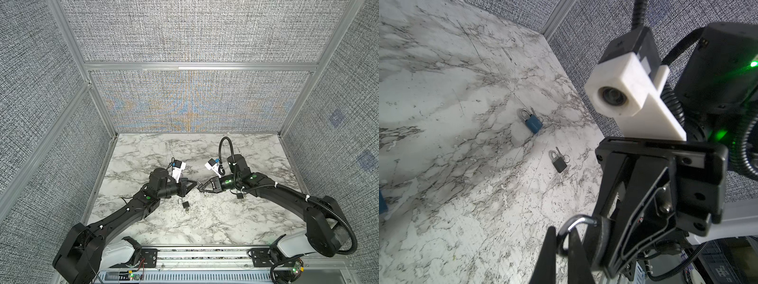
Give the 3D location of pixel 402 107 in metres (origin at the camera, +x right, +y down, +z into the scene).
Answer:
(-0.234, -0.046, 0.213)

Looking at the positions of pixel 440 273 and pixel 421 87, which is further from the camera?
pixel 421 87

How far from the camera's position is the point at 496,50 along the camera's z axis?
1.369 feet

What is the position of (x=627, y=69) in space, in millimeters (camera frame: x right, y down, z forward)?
(34, -39, 94)

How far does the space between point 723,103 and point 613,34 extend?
1.963ft

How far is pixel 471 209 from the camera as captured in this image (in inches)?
8.58

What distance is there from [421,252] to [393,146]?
0.409 feet

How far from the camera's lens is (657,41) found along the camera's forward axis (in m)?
0.574

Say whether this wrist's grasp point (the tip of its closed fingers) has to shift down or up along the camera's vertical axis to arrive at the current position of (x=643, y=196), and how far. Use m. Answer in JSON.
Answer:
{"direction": "up", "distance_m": 0.017}

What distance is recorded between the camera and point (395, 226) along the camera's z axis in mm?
161

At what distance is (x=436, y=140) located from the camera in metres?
0.226

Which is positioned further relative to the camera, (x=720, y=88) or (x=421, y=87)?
(x=421, y=87)

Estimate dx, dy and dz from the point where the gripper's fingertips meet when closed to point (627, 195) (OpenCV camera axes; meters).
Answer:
(0.049, -0.016, 0.026)

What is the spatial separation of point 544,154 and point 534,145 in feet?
0.100

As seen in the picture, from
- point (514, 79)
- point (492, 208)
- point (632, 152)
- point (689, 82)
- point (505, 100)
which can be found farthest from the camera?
point (514, 79)

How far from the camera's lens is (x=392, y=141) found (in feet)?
0.624

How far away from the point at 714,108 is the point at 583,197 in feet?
1.026

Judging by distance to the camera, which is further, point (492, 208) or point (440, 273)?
point (492, 208)

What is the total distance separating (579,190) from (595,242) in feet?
1.003

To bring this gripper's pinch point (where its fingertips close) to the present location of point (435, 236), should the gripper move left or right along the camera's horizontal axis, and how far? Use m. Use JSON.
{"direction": "left", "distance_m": 0.154}

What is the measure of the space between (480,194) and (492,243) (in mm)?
67

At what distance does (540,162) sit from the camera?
353 mm

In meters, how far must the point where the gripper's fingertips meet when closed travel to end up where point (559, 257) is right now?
0.026

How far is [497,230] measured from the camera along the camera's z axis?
230 mm

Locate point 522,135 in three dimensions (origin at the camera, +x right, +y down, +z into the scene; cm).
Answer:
(-10.3, -1.3, 35.0)

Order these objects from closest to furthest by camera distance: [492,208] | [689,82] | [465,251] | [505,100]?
[689,82] → [465,251] → [492,208] → [505,100]

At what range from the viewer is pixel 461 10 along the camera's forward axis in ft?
1.275
